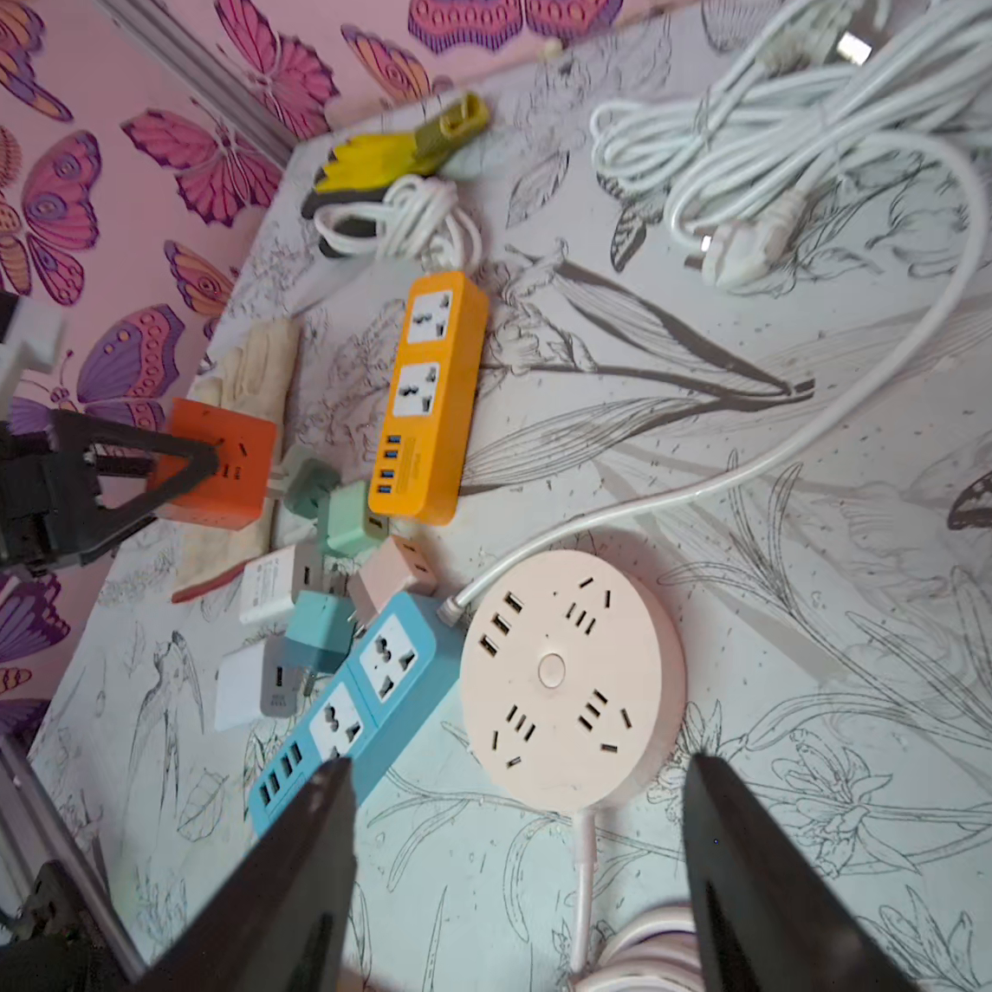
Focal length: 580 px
**lateral offset of the orange rectangular power strip @ 431,392 from the gripper fingers? Use m. A rough figure will do. Count right as positive.**
-0.06

**What is the distance between the camera and the pale peach round socket hub? Use m. A rough figure will do.**
0.27

**Which way is the blue rectangular power strip @ 357,699, left or right of the gripper jaws?**
left

**Would a 0.08 m advance of the TCP along its approach vector fall short of the blue rectangular power strip @ 357,699?**
yes

